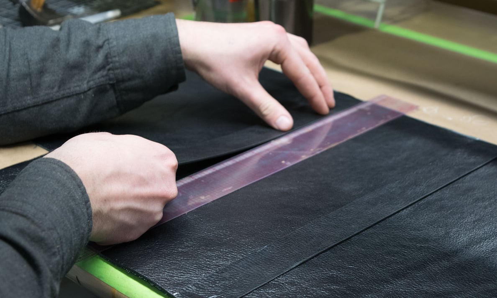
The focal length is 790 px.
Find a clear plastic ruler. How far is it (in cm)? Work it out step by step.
Position in the image: (276, 157)
Edge pixels: (77, 259), (408, 103)
Span in pixels = √((408 - 77)² + (259 - 103)²) = 366 px
Real span ≈ 38.0 cm
Depth = focal length · real span / span in pixels = 790 · 38.0 / 366 = 82.0 cm
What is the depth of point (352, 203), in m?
0.736
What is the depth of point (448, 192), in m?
0.752
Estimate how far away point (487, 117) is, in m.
0.908
